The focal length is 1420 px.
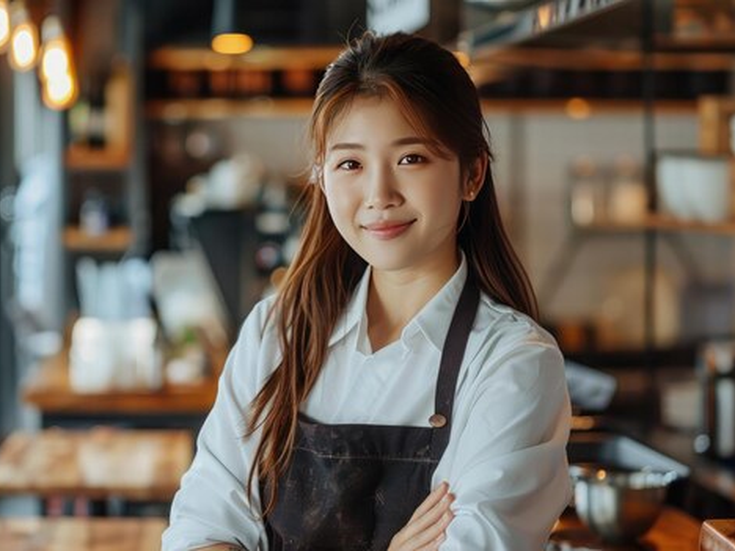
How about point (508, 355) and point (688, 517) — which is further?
point (688, 517)

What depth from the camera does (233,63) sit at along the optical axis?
9.36 meters

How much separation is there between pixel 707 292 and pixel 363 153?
769 centimetres

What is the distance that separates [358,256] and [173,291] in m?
5.59

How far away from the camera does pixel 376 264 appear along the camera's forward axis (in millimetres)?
2130

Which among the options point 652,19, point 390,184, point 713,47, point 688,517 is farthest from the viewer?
point 713,47

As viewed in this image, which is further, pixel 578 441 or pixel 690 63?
pixel 690 63

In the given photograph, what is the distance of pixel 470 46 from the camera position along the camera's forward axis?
3.98 meters

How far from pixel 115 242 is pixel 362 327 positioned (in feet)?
23.0

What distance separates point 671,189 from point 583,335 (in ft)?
12.3

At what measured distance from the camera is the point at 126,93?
30.0 ft

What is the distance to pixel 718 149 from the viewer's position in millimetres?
4947

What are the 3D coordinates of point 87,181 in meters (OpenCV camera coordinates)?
(-1.91, -0.64, 9.62)

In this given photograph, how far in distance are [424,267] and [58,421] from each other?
3.92 metres

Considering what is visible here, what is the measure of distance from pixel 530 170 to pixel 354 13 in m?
1.77

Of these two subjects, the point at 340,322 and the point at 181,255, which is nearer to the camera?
the point at 340,322

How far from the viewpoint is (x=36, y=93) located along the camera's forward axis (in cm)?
971

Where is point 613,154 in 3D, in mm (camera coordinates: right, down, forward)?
(1685, -829, 9779)

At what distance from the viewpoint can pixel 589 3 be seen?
2636 millimetres

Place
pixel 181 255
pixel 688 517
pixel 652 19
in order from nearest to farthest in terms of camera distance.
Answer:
pixel 688 517 < pixel 652 19 < pixel 181 255

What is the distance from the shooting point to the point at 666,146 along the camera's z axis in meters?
9.61

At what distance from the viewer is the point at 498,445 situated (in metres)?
2.01

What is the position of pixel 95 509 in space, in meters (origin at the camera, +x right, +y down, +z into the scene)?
(-0.95, 0.82, 4.94)
